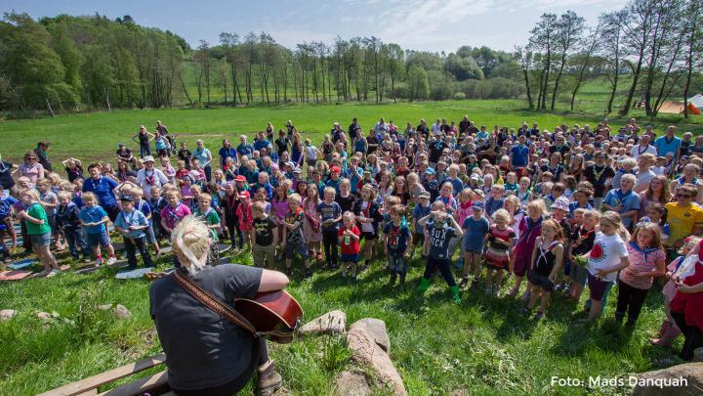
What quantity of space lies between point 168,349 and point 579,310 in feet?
20.1

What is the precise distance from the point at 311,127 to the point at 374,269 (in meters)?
26.8

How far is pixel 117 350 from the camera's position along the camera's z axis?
429 cm

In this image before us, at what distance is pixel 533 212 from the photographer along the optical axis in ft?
19.3

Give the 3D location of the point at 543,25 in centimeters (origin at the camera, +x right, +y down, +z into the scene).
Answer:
(2640, -2365, 4744)

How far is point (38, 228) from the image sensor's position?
24.0 feet

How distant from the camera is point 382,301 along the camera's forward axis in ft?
19.8

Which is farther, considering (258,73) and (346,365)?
(258,73)

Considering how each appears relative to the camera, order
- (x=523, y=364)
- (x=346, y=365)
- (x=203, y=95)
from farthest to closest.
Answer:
(x=203, y=95) → (x=523, y=364) → (x=346, y=365)

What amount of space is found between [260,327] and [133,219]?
636 cm

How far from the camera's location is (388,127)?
1808cm

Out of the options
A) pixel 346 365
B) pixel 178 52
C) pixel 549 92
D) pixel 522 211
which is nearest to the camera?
pixel 346 365

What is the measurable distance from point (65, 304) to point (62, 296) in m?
0.90

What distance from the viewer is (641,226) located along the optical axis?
483 cm

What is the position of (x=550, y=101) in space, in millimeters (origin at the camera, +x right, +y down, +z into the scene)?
(29740, -14468, 51594)

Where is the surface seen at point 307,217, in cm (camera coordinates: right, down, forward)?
(-99, 43, 766)

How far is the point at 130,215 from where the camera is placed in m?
7.50

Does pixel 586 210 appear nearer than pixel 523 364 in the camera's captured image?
No

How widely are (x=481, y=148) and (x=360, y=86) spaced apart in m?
68.0

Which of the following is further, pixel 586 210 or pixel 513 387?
pixel 586 210

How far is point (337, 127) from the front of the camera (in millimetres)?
16297

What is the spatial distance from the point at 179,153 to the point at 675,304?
15.5 metres

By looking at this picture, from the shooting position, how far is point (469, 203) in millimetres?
7539
